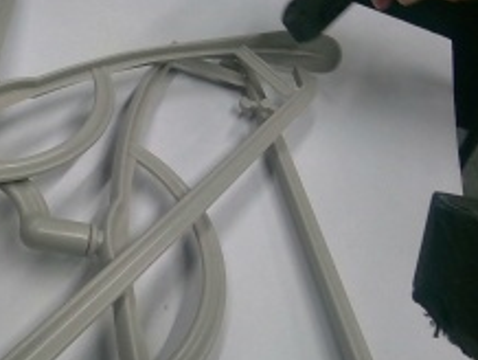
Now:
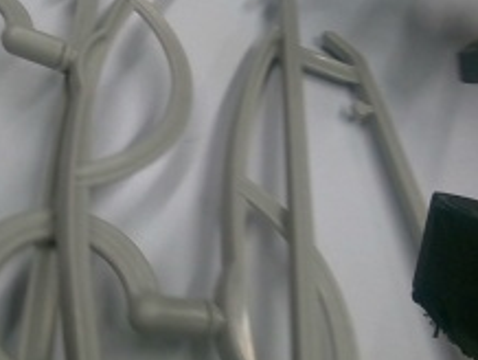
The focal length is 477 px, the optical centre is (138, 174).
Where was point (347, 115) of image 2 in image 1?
[237, 111]
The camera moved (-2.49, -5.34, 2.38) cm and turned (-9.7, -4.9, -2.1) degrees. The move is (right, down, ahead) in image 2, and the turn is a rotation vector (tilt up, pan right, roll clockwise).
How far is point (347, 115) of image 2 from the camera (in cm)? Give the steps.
Match in image 1: (237, 111)
Lens distortion: small
With the camera's turn undone = (237, 111) rotated by (9.7, 4.9, 2.1) degrees = (289, 28)
Disparity in y = 28 - 115 = -87 px
Pixels from centre = 28 - 174 = -146 px
Depth = (focal length * move down - pixels from centre * move ahead) / disparity = (477 * (-5.34) - (-146) * 2.38) / (-87) = (-2547.18 - (-347.48)) / (-87) = -2199.7 / (-87) = 25.3 cm
